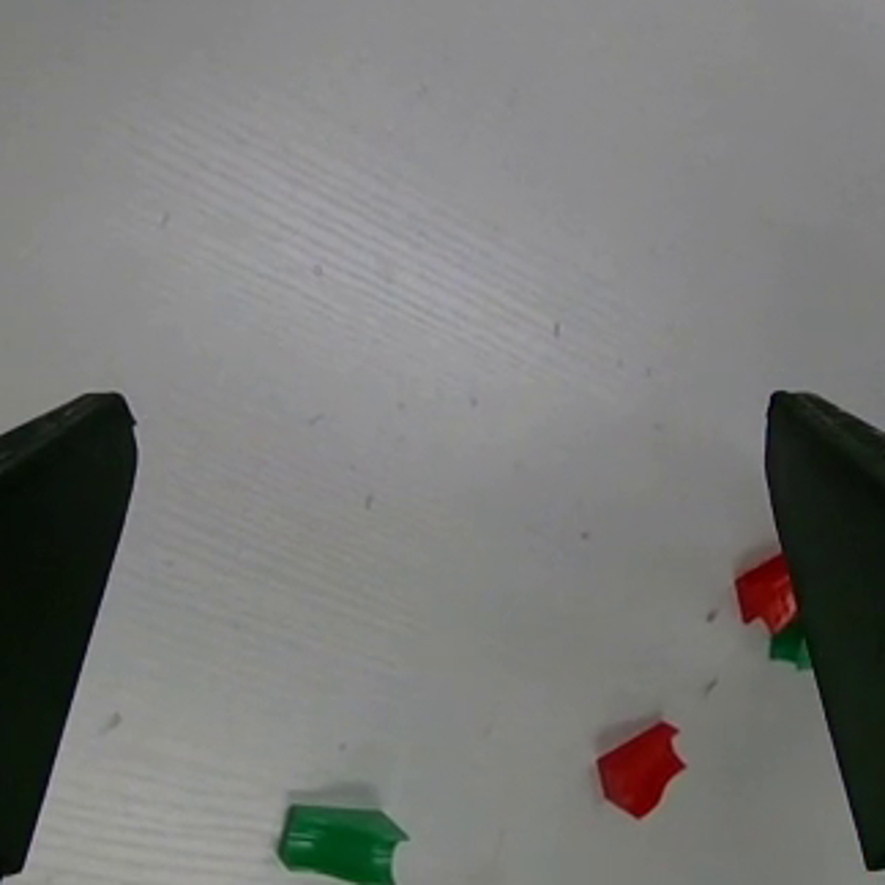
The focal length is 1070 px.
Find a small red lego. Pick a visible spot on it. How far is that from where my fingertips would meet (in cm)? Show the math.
Where the fingertips would meet: pixel (441, 416), depth ≈ 14.9 cm
Small red lego: pixel (635, 774), depth ≈ 37.6 cm
Forward = object depth − fingertip depth = 37.6 − 14.9 = 22.7 cm
Right of the fingertips ≈ 6.0 cm
Down from the fingertips ≈ 15.2 cm
Distance = √(forward² + right² + down²) = √(22.7² + 6.0² + 15.2²) = 28.0 cm
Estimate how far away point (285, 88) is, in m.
0.319
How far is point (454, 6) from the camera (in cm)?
34.9
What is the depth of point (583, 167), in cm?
37.5
